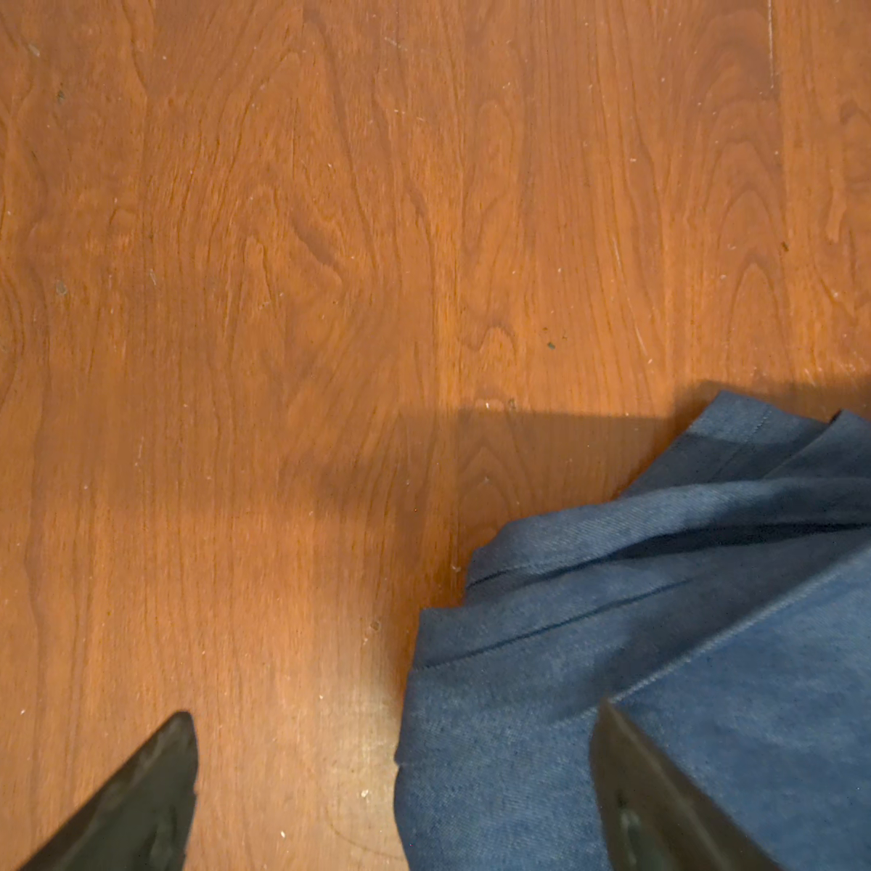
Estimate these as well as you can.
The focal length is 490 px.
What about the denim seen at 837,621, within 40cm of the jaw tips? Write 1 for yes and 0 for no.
1

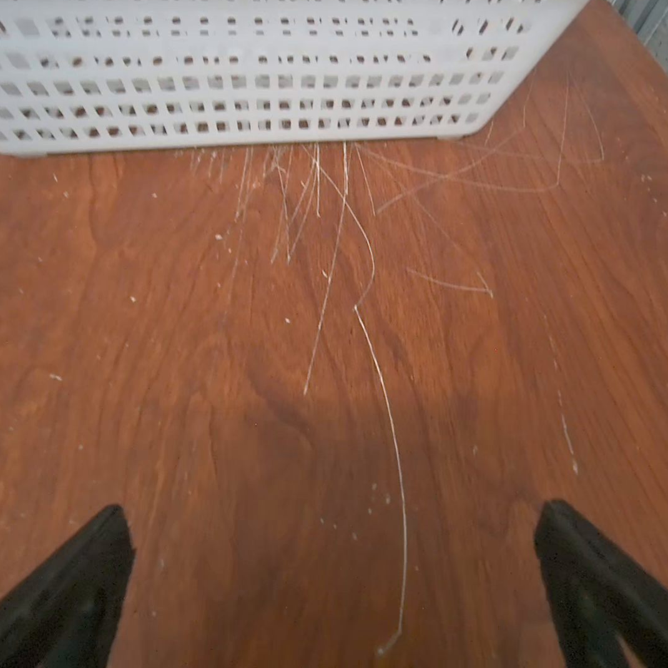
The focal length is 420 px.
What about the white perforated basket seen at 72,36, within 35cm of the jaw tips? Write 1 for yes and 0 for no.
1

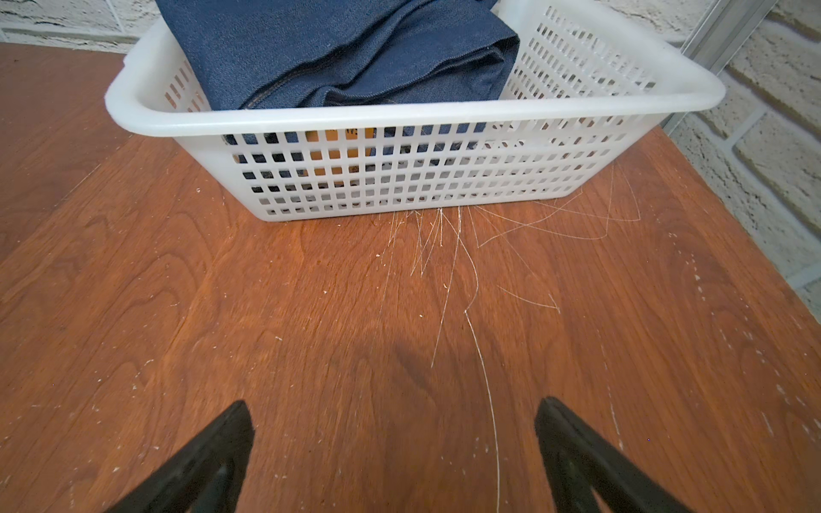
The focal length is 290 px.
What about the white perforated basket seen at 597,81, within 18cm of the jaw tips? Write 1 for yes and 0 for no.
0

